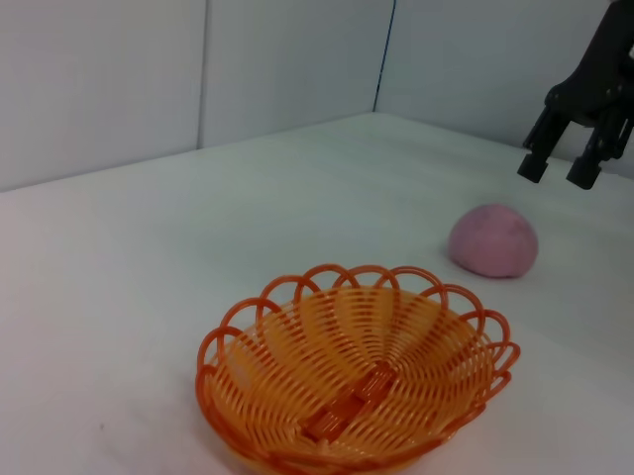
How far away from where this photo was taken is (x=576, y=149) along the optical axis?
0.788 m

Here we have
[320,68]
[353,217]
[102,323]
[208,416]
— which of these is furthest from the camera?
[320,68]

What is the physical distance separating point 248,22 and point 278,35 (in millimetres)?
53

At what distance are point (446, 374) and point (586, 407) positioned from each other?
0.271 ft

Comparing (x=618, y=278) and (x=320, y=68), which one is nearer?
(x=618, y=278)

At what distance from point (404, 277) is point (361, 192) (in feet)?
0.550

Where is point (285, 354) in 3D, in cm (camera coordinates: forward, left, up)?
(30.3, 1.2, -5.7)

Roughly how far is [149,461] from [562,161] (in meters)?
0.692

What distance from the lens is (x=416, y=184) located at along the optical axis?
62.7 cm

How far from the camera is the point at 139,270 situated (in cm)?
39.2

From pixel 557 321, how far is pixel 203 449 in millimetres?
258

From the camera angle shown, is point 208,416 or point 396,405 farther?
point 396,405

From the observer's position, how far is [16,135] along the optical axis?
0.463 m

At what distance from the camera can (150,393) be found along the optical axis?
11.44 inches

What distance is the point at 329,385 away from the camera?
30.4cm

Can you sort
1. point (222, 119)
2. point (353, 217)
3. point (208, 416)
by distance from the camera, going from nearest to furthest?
point (208, 416) → point (353, 217) → point (222, 119)

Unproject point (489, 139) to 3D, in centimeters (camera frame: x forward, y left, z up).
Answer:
(83.5, -24.7, 14.0)

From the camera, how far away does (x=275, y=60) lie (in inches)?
26.43

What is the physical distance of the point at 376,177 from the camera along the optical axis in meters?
0.629

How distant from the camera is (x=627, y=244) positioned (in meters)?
0.552

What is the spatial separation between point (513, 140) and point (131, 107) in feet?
1.693

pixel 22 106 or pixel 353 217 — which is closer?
pixel 22 106

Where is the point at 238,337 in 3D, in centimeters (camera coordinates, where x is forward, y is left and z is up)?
(28.3, 3.4, -4.6)
